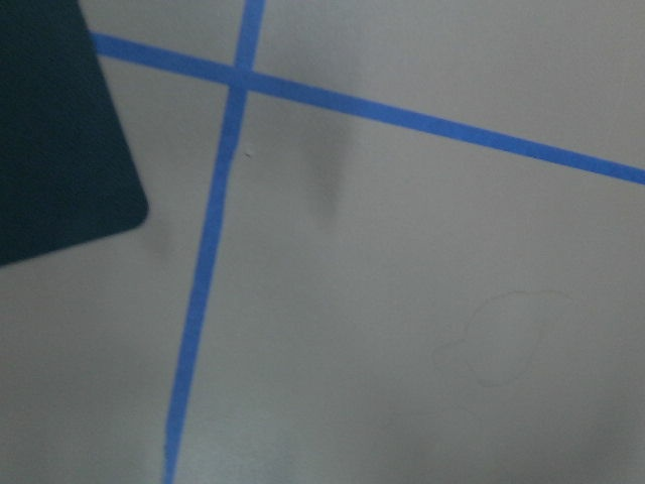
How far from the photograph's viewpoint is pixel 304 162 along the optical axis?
257 mm

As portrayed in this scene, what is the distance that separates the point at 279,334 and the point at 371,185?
0.336ft

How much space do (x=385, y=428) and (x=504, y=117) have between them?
0.21 m

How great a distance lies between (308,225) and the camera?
265 mm

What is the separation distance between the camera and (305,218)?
0.864 ft

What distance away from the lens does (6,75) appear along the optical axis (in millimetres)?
211

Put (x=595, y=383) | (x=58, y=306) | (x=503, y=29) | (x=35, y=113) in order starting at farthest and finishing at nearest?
(x=595, y=383) → (x=503, y=29) → (x=58, y=306) → (x=35, y=113)

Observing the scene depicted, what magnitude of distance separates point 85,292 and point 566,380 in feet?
1.08

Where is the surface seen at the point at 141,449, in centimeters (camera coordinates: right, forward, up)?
(-10.3, 26.4, -11.9)

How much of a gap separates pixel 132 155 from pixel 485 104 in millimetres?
202

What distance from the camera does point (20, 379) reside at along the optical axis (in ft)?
0.79

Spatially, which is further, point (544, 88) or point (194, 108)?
point (544, 88)

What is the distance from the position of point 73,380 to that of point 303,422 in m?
0.13

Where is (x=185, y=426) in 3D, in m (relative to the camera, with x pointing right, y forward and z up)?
(-0.079, 0.269, -0.107)

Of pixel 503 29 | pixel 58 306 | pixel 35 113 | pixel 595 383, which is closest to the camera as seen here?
pixel 35 113

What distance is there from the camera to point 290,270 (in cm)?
26.7

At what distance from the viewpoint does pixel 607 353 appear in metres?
0.35

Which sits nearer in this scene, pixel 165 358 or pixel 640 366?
pixel 165 358

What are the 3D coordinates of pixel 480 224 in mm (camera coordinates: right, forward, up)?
(100, 295, 10)

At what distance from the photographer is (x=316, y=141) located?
0.841 ft

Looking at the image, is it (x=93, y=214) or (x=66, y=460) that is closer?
(x=93, y=214)

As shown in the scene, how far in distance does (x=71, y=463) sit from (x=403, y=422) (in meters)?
0.20

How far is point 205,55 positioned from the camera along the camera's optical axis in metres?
0.23
